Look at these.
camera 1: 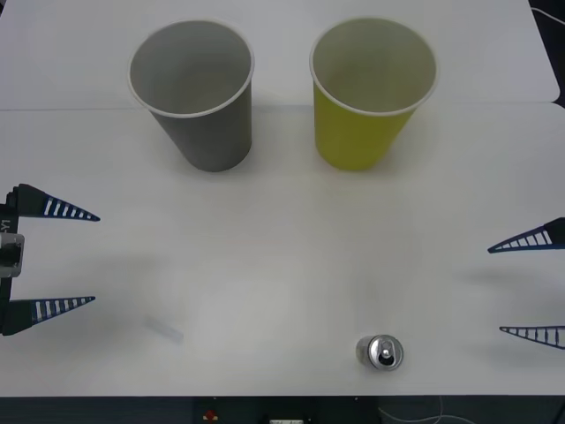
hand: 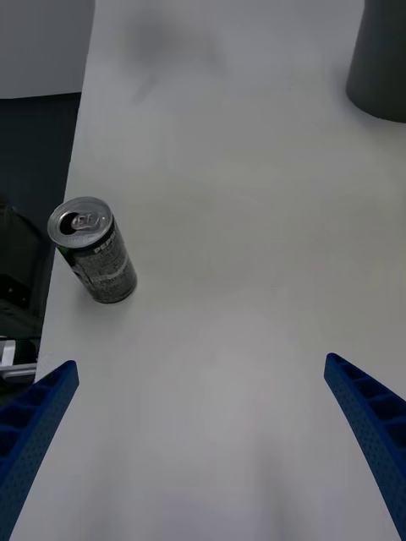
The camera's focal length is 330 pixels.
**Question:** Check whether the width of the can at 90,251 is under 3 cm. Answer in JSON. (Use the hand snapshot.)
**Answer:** {"answer": false}

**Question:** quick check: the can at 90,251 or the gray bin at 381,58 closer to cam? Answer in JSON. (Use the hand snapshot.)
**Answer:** {"answer": "can"}

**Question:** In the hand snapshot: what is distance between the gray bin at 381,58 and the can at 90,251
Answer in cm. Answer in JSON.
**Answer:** {"answer_cm": 45.8}

